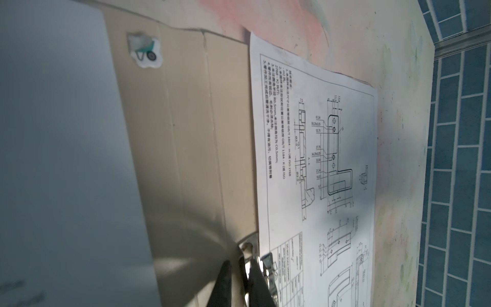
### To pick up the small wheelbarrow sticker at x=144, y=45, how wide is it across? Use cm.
1.1 cm

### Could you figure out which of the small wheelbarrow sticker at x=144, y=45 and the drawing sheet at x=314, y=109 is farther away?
The drawing sheet

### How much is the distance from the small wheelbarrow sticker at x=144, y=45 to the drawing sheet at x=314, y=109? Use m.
0.126 m

